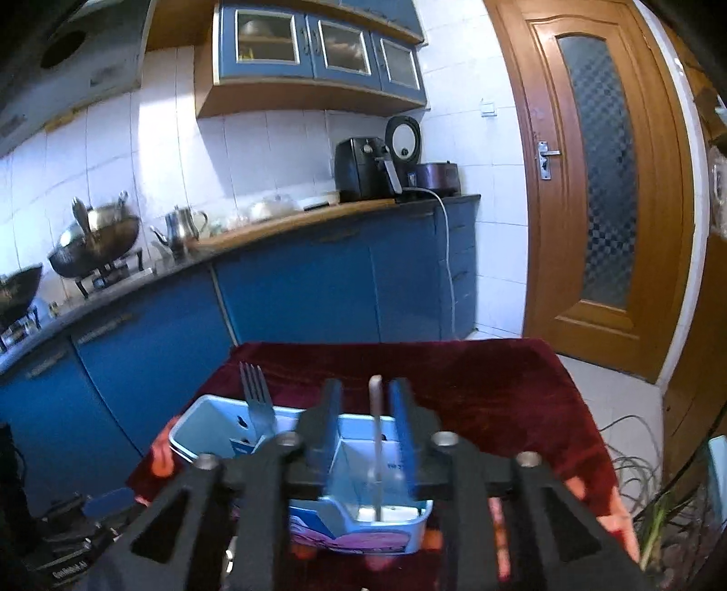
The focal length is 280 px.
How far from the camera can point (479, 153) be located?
1124 millimetres

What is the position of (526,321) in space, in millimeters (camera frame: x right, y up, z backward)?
(844, -32, -1276)

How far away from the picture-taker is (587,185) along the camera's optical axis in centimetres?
79.8

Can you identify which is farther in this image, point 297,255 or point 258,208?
point 258,208

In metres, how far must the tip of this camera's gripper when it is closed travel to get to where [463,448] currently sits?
0.07

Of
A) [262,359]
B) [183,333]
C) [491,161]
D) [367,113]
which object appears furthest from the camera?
[367,113]

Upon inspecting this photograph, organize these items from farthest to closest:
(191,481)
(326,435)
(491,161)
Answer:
(491,161) → (326,435) → (191,481)

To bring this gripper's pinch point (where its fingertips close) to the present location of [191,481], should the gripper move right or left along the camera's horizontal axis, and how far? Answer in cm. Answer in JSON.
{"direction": "left", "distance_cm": 4.6}

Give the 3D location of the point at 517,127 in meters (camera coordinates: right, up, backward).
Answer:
(0.704, 0.862, -0.917)

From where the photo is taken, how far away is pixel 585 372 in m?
1.02

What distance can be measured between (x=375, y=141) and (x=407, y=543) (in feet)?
3.96

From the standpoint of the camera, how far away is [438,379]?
36.5 cm

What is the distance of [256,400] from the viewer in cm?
19.1

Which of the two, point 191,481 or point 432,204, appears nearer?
point 191,481

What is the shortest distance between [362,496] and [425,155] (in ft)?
5.16

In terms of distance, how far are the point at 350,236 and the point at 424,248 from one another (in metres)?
0.38

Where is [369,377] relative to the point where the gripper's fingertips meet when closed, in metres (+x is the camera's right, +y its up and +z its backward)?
(0.007, -0.052, -0.265)

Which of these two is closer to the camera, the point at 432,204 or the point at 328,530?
the point at 328,530

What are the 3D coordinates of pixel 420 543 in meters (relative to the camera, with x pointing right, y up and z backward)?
(0.045, -0.184, -0.166)

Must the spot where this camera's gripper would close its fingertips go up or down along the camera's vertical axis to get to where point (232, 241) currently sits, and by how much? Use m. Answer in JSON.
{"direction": "up", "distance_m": 0.197}

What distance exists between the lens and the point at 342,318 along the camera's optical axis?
841 millimetres

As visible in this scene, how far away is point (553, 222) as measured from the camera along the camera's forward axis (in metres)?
0.99

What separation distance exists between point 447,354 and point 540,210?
104.8 cm

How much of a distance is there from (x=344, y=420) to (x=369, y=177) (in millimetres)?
1036

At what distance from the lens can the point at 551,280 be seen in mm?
1103

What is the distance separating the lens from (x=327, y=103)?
3.310 ft

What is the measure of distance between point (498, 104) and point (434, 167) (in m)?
0.49
